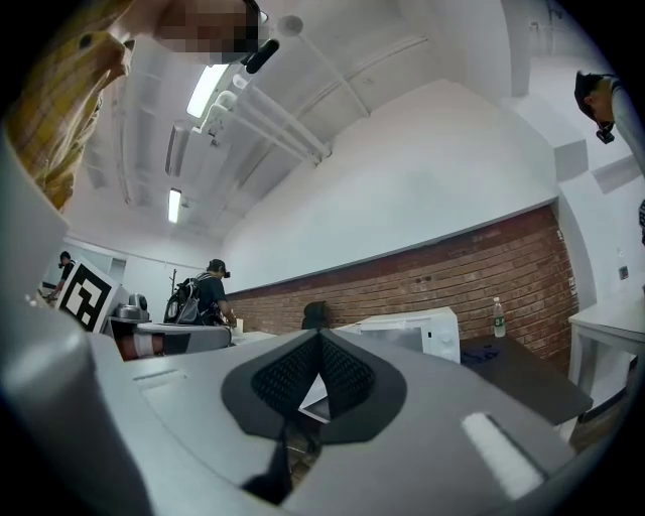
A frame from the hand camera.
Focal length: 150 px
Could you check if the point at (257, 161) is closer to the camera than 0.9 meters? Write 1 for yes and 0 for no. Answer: 0
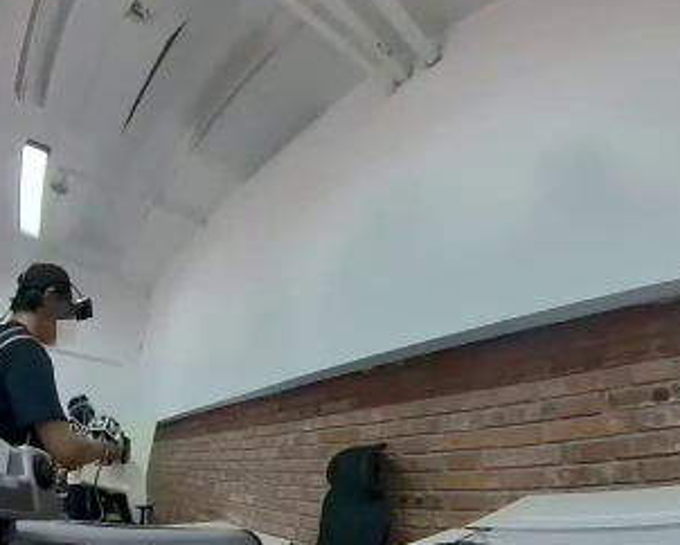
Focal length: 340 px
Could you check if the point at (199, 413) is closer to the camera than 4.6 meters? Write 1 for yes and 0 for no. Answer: 1
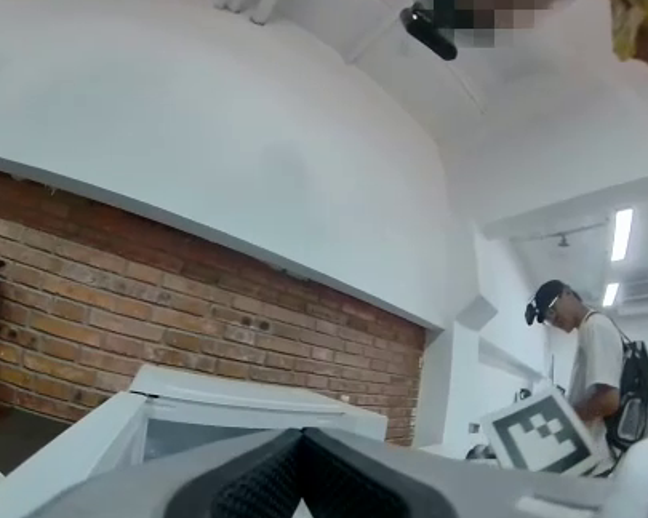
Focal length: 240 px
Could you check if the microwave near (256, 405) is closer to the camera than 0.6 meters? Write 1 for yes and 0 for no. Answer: 1
